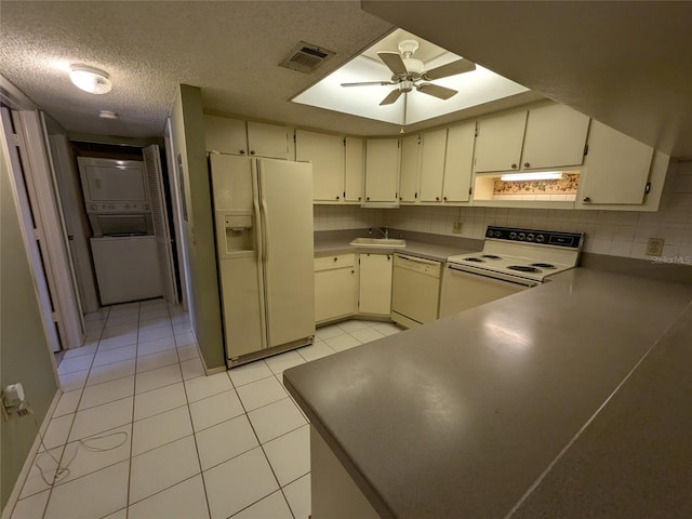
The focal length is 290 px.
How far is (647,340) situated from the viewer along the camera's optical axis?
3.29ft

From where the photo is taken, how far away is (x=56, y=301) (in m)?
2.69

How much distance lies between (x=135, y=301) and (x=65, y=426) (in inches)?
100

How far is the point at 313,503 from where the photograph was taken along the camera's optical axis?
93cm

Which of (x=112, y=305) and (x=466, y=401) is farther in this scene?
(x=112, y=305)

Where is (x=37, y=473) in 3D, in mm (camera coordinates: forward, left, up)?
(1508, 1617, -1119)

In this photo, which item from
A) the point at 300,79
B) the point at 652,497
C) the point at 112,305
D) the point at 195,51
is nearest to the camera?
the point at 652,497

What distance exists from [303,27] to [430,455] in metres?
1.62

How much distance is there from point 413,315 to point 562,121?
2003 millimetres

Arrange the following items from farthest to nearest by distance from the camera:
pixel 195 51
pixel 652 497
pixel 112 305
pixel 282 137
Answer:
1. pixel 112 305
2. pixel 282 137
3. pixel 195 51
4. pixel 652 497

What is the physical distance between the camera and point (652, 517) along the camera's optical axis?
41 centimetres

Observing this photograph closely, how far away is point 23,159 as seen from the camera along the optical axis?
2422 mm

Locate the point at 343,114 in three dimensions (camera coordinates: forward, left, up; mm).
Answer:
(2521, 24, 1274)

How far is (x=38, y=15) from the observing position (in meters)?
1.17

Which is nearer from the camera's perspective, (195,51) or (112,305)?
(195,51)

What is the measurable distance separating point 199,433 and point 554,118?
10.4 feet

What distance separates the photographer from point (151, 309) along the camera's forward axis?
3773 mm

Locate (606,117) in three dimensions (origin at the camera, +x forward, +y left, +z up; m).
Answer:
(0.97, -0.88, 0.48)

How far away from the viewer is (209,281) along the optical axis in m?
2.25

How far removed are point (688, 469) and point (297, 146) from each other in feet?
10.1

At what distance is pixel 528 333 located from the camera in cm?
106

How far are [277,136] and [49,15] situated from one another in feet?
5.71

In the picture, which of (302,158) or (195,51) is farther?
(302,158)
